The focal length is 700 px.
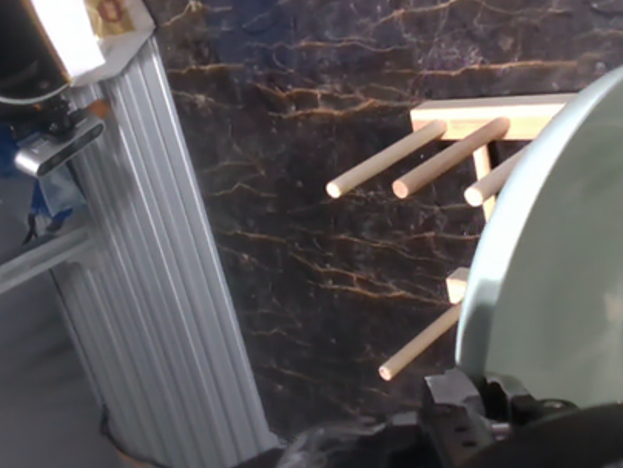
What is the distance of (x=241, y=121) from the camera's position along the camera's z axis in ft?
1.816

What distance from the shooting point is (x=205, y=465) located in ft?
2.948

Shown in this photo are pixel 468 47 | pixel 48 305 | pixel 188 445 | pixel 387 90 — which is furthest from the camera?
pixel 48 305

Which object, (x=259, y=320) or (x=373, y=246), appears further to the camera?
(x=259, y=320)

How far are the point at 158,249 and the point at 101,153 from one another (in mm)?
113

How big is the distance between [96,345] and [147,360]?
0.129 meters

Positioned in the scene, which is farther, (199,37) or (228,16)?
(199,37)

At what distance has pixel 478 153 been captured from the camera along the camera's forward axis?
0.392 m

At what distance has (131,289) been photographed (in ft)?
2.696

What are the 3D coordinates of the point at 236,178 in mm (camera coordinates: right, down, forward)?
(-63, -47, 590)

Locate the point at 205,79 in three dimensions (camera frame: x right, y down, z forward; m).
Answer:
(-0.083, -0.122, 0.560)

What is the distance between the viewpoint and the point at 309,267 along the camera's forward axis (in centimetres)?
57.7

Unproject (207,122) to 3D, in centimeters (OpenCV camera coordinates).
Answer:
(-8.6, -9.2, 58.3)

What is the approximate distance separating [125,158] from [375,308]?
12.24 inches

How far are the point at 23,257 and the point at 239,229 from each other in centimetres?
30.4

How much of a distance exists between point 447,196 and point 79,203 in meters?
0.488

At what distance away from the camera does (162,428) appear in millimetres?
941

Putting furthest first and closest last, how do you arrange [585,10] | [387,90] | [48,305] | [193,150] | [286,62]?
1. [48,305]
2. [193,150]
3. [286,62]
4. [387,90]
5. [585,10]

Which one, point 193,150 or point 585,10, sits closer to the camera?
point 585,10

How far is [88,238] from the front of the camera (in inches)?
32.59

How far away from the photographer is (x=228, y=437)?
82.0 cm

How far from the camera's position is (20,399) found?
3.827 feet

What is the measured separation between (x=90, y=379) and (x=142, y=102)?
54.8 cm
